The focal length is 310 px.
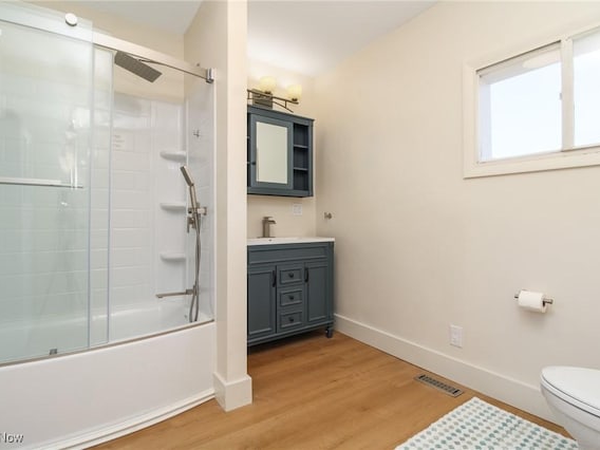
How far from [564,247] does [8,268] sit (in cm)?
303

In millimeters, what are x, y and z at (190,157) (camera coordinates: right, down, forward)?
(-860, -528, 2418)

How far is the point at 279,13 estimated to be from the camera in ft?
7.40

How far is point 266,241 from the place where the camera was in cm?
251

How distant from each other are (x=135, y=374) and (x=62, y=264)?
803 millimetres

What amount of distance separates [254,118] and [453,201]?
1.71m

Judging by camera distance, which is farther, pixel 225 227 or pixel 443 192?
pixel 443 192

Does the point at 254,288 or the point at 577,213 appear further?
the point at 254,288

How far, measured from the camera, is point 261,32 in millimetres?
2494

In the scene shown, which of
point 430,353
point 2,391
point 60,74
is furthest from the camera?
point 430,353

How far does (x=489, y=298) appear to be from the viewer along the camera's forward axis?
185 cm

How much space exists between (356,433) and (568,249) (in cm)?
141

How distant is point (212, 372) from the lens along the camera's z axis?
1829 mm

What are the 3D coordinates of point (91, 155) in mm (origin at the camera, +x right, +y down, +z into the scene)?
(-1186, -394, 1753)

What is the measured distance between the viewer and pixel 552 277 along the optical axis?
159cm

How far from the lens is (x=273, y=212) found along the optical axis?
3.01 m

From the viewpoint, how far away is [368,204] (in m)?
2.67

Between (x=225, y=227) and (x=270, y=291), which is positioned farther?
(x=270, y=291)

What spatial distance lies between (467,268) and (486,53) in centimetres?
132

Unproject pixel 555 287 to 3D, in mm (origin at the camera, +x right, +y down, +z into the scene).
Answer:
(1328, 327, 1586)

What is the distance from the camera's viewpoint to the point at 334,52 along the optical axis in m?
2.78

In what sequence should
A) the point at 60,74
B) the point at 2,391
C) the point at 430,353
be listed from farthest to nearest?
the point at 430,353, the point at 60,74, the point at 2,391

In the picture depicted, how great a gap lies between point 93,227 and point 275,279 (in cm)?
130
